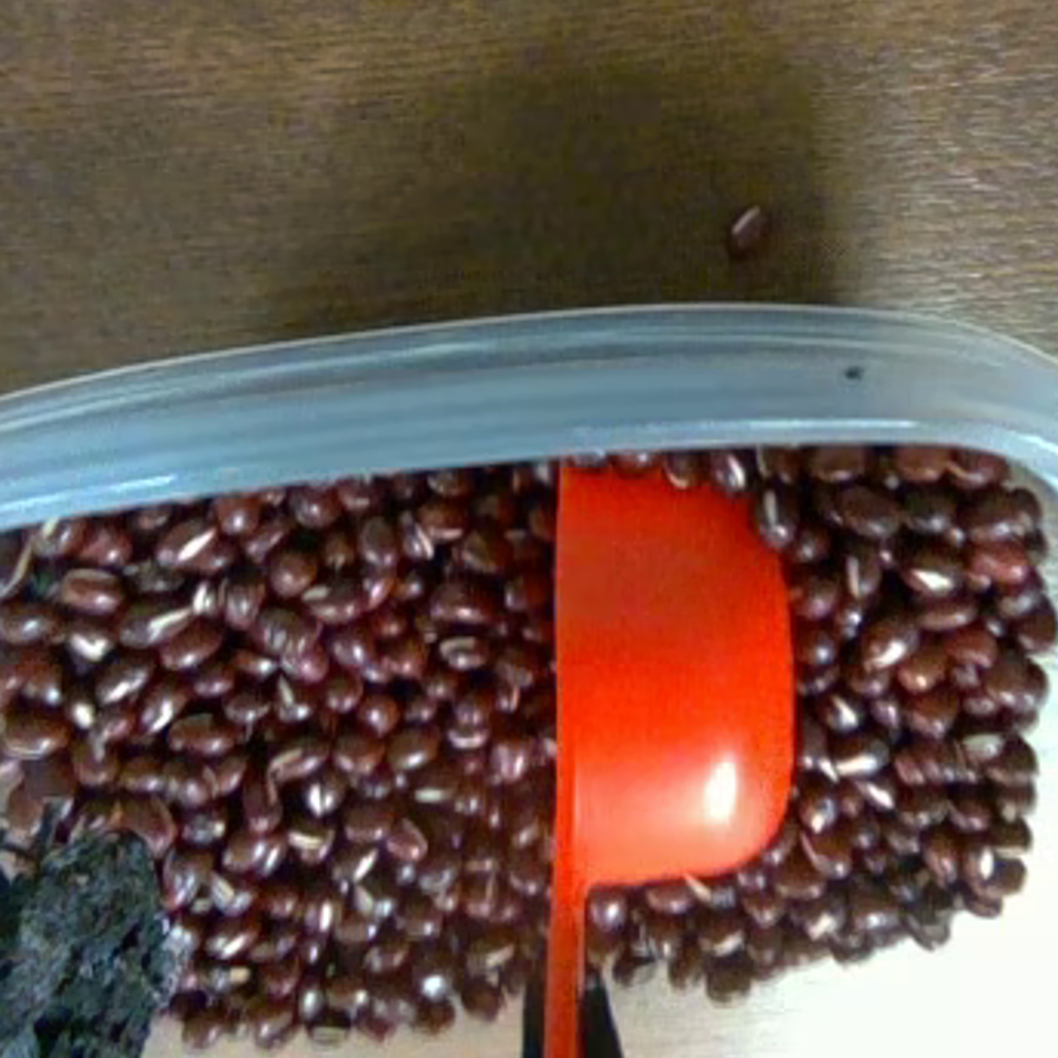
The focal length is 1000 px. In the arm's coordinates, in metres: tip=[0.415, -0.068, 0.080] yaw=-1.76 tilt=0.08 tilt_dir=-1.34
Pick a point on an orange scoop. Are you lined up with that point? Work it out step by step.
Orange scoop: pixel (672, 619)
Where the gripper would land: (637, 739)
Gap right in the picture: about 0.005 m
Gap up in the picture: about 0.012 m
Picture right, in the arm's axes = (cos(yaw), sin(yaw)) = (cos(-1.76), sin(-1.76)) = (-0.188, -0.982)
Picture up, in the arm's axes = (-sin(yaw), cos(yaw)) = (0.982, -0.188)
Move = gap right * picture right + gap up * picture up = 0.005 * (-0.188, -0.982) + 0.012 * (0.982, -0.188) = (0.011, -0.007) m
Target = tip + move = (0.415, -0.068) + (0.011, -0.007) = (0.426, -0.075) m
Length of the move = sqrt(0.011^2 + (-0.007)^2) = 0.013 m
Lined up (within 0.02 m)? 0.013 < 0.02, so yes
